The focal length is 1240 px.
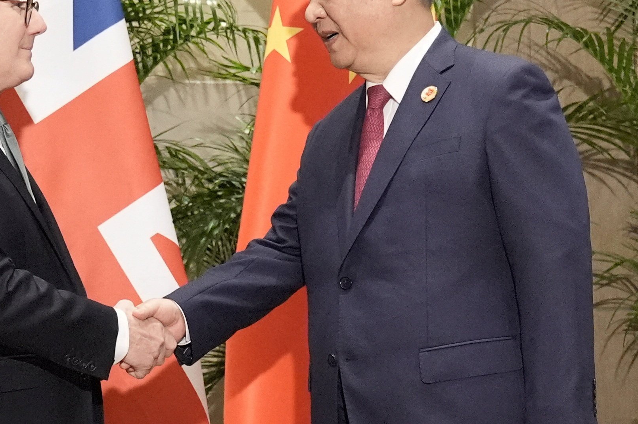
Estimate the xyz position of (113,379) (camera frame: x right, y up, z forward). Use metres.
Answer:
(-0.46, -0.37, 2.72)

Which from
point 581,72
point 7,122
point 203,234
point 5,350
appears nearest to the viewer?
point 5,350

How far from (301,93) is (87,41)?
53 cm

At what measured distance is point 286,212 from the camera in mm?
2662

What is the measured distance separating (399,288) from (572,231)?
295mm

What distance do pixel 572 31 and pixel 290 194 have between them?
1213mm

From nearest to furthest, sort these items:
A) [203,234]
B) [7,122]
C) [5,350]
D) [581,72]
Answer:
[5,350] < [7,122] < [203,234] < [581,72]

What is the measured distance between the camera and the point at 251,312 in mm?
2592

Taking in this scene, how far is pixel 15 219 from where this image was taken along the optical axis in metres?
2.04

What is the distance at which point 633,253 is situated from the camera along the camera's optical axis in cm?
394

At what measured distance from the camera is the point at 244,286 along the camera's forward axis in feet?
8.47

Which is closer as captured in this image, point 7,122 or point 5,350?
point 5,350

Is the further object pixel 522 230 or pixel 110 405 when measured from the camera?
pixel 110 405

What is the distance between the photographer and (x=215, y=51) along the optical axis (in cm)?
384

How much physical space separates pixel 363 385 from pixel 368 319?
0.36ft

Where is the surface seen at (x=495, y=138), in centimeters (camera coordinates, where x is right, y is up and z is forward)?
(29, 12, 210)

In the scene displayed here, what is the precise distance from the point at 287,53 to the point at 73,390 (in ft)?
4.14

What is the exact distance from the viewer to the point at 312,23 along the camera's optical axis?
2.39 m

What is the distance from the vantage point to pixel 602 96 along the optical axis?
364 cm

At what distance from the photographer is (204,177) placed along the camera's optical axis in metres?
3.47

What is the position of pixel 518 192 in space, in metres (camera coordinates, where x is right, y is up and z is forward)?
(0.32, 0.03, 2.05)

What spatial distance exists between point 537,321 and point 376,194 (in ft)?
1.14

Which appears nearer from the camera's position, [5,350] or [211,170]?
[5,350]
